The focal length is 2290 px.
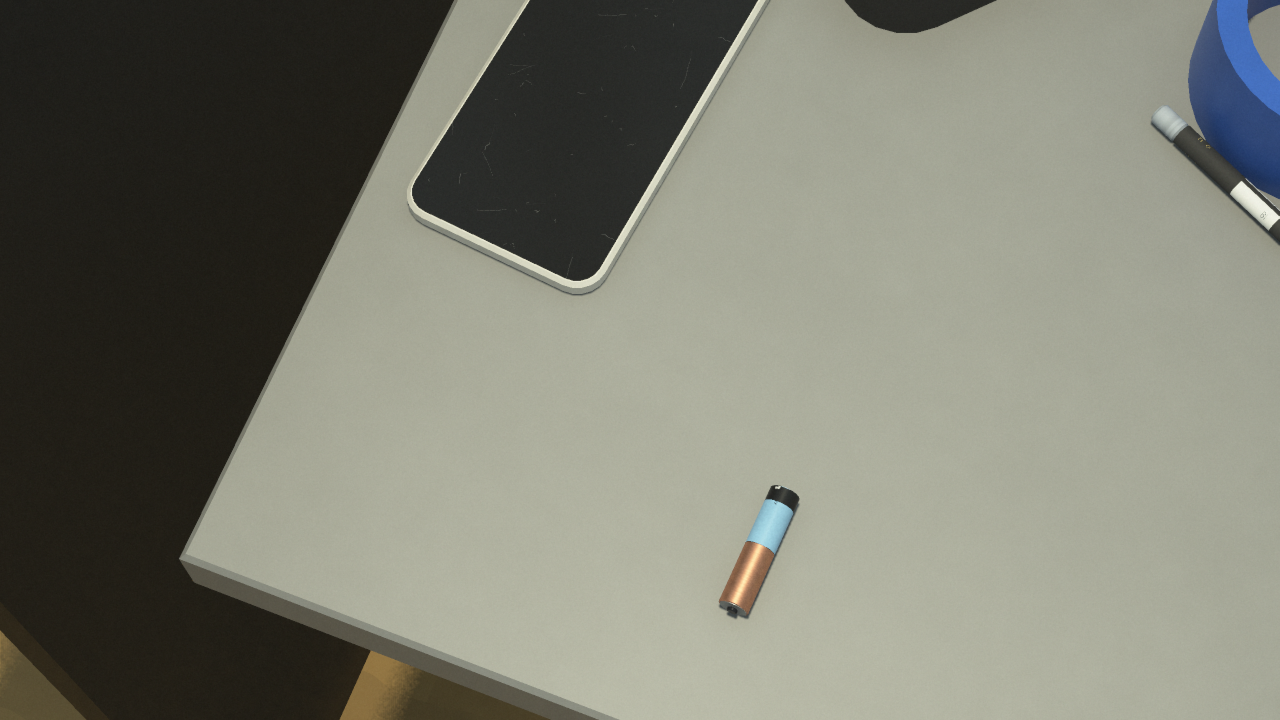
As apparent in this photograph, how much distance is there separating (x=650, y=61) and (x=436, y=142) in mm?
83

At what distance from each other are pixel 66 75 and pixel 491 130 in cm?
15.0

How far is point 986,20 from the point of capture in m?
0.838

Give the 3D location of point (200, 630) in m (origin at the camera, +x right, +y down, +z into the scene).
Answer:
(-0.225, 0.138, 1.170)

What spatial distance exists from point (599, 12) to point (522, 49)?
32mm

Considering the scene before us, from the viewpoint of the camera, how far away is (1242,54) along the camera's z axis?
775 millimetres

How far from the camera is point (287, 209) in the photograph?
3.536 ft

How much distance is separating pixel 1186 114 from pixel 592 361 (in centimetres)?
23.3

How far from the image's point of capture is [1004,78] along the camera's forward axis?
0.828 meters

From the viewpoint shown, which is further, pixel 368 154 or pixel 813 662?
pixel 368 154

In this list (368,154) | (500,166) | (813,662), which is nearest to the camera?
(813,662)

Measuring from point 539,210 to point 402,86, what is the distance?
40.3cm

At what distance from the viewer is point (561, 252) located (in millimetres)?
794

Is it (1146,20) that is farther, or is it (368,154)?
(368,154)

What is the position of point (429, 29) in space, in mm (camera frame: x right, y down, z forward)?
(-110, -173, 1195)

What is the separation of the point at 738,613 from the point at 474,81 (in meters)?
0.218

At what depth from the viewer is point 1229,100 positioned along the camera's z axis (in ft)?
2.580

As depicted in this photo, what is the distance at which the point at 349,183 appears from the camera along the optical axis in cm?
115.5

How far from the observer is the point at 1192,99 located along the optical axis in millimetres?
820

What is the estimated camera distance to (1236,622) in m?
0.747

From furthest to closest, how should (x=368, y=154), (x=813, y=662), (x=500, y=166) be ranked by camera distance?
(x=368, y=154)
(x=500, y=166)
(x=813, y=662)

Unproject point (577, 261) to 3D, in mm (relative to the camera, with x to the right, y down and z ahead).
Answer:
(-22, -34, 793)
